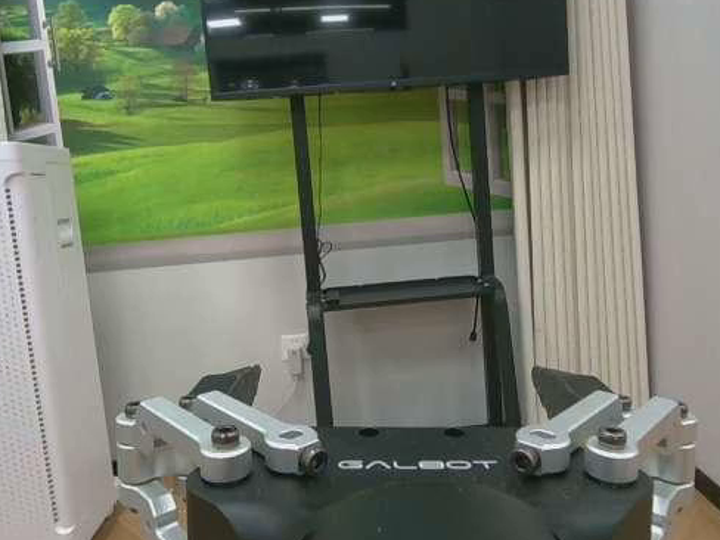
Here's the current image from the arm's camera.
The distance between the lens and the surface at 478,363 is 1.92 m.
The surface at 31,194 lies at roughly 1.34 m from the camera.
The depth of the surface at 56,19 is 1.72 m.
In this image, the depth of the surface at 217,30 is roughly 1.47 m.
From the lens, the surface at 493,286 is about 1.66 m away.
The camera sees the surface at 34,24 at a depth of 1.72 m.
